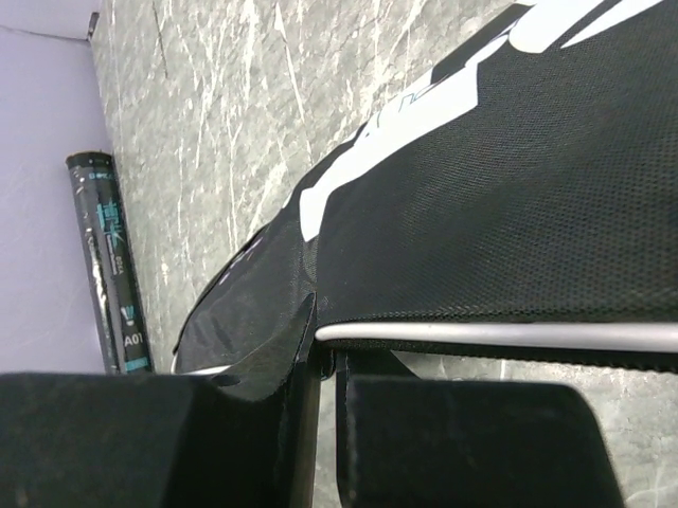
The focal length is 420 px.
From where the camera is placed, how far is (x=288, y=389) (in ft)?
0.229

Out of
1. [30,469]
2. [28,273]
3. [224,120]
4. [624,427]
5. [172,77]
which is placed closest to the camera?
[30,469]

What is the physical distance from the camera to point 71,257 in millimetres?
672

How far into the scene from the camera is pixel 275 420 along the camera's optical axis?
0.165 feet

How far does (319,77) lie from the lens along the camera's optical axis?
0.298 m

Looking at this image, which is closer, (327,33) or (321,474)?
(321,474)

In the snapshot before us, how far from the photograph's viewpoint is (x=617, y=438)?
183 mm

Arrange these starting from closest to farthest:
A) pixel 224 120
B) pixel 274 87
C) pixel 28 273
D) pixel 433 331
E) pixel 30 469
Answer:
pixel 30 469, pixel 433 331, pixel 274 87, pixel 224 120, pixel 28 273

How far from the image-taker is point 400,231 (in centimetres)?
10.1

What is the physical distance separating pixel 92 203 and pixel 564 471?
761 millimetres

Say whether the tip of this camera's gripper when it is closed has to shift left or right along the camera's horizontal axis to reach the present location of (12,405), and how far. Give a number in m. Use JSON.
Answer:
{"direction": "left", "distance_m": 0.021}

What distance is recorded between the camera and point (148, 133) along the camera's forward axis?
1.823 ft

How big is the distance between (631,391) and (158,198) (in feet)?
1.810

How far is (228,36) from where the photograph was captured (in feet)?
1.249

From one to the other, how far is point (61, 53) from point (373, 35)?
2.385 ft

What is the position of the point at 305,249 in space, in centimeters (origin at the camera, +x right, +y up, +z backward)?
(-1.6, 0.1, -16.2)

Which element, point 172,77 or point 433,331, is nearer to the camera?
point 433,331

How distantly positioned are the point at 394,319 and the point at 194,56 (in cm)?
44.7

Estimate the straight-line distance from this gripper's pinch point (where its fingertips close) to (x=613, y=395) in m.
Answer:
0.135

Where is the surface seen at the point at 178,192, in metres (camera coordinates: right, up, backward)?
(-0.206, 0.073, -0.506)

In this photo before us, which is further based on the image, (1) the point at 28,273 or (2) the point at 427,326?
(1) the point at 28,273

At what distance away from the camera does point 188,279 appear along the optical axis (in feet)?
1.690

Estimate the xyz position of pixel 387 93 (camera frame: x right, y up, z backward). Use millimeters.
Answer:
(24, 97, -255)

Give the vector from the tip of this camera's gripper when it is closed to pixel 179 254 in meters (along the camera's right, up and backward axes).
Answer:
(-0.208, 0.015, -0.377)

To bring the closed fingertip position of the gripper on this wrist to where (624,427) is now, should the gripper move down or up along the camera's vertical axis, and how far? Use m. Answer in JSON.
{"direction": "down", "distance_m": 0.058}

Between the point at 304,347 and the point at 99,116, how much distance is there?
823 millimetres

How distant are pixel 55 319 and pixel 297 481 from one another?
730 mm
